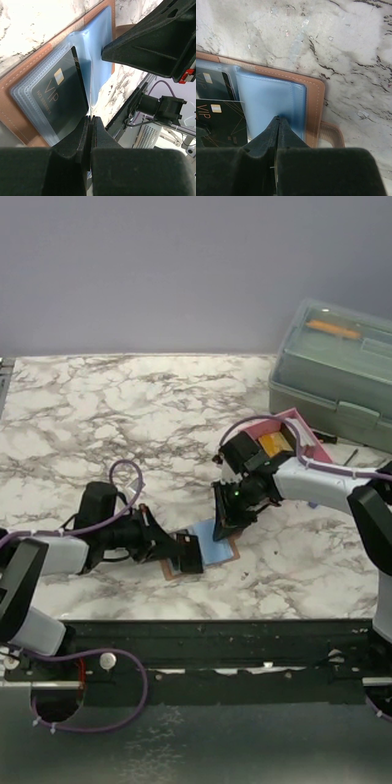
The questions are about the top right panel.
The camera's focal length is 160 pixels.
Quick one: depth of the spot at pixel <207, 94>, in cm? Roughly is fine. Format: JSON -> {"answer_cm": 17}
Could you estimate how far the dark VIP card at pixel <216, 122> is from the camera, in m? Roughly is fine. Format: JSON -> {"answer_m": 0.17}
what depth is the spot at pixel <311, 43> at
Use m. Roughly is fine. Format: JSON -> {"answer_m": 0.10}
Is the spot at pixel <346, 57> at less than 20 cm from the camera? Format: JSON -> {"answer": true}
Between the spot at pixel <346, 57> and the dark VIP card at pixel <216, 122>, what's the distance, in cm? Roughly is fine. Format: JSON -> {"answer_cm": 14}
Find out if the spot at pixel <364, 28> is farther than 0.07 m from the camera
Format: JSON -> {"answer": true}
